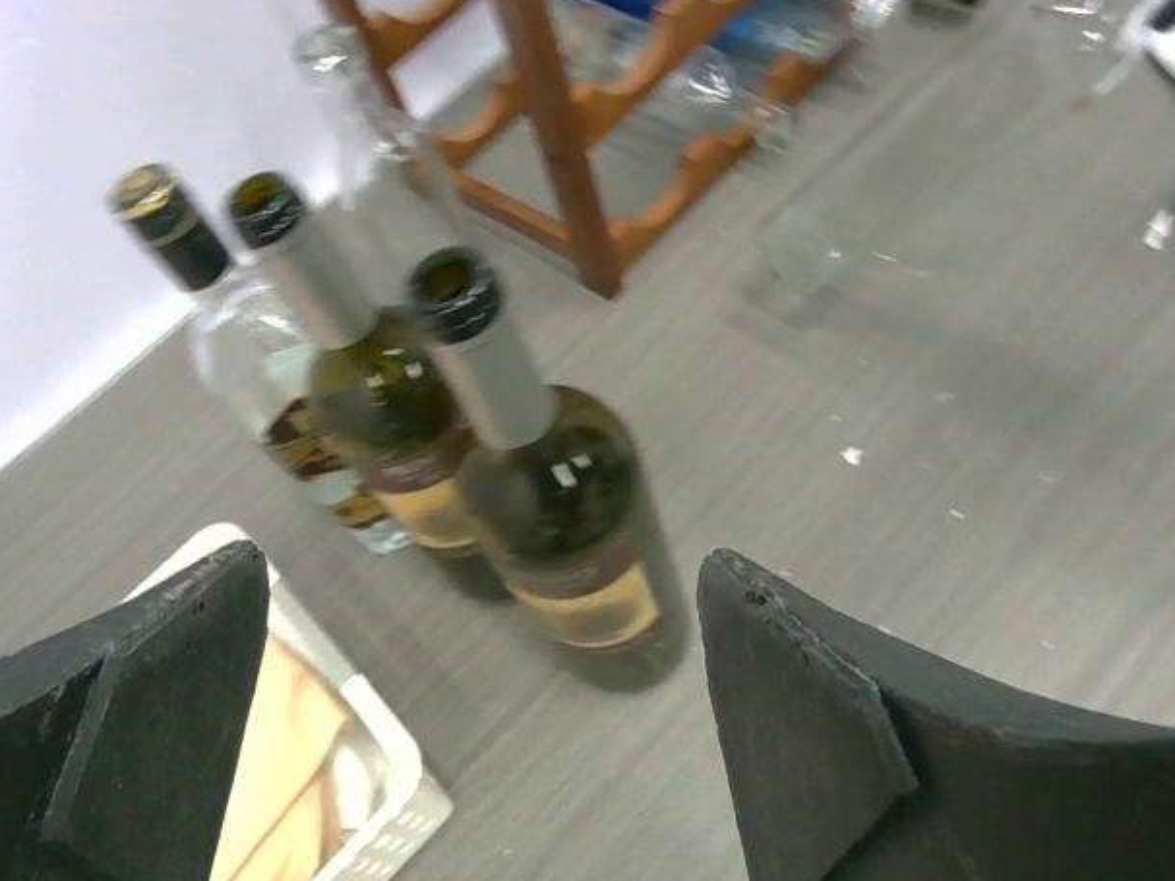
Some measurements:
The camera depth at the dark cap located at x=268, y=210 is 0.282 metres.
The z-distance from the camera to the black cap located at x=148, y=202 is 0.332 metres.
Side to side, the width of the dark cap located at x=268, y=210 is about 0.024 metres.
